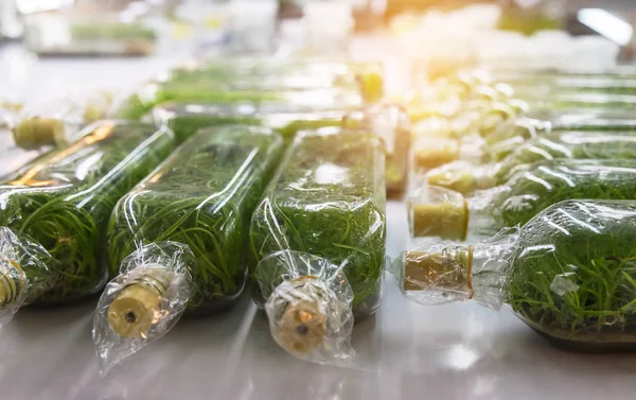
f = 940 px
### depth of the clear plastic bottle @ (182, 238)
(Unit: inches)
20.9

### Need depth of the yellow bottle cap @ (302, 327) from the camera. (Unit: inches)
19.0

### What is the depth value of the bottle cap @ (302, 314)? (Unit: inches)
19.0

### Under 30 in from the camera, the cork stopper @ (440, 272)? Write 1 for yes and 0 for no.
1

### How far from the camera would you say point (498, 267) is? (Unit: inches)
20.5

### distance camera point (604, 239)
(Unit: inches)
19.9

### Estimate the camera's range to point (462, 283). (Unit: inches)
20.6

